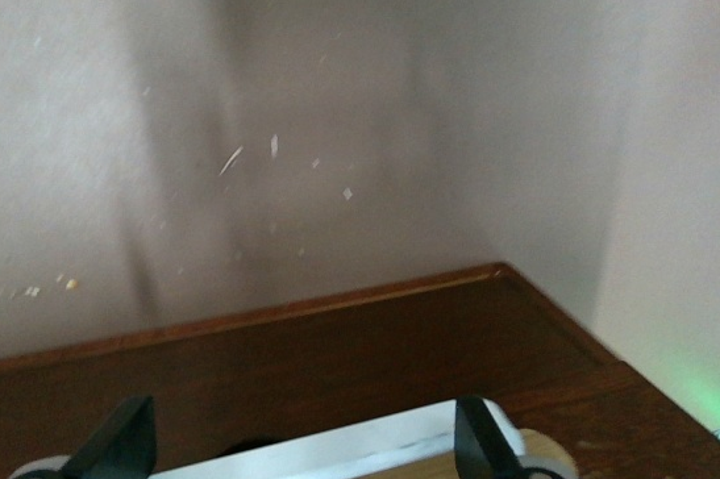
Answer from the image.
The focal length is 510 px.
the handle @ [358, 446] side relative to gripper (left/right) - Right
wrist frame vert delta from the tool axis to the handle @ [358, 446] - Down by 0.9 cm
